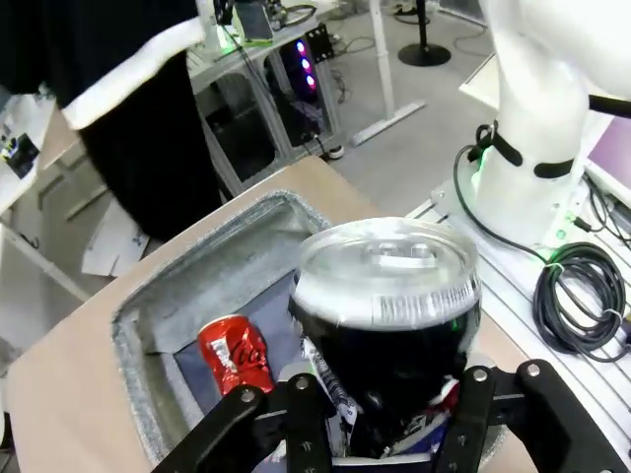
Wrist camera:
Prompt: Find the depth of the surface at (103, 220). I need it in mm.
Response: 1836 mm

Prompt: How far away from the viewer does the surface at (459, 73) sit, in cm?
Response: 200.8 cm

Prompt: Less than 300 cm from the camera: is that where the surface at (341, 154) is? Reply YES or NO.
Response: YES

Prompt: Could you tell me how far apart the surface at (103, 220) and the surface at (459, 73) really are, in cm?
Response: 238.5 cm

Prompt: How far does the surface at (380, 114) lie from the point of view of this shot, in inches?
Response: 75.0 in

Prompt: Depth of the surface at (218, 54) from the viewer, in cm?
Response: 112.6 cm

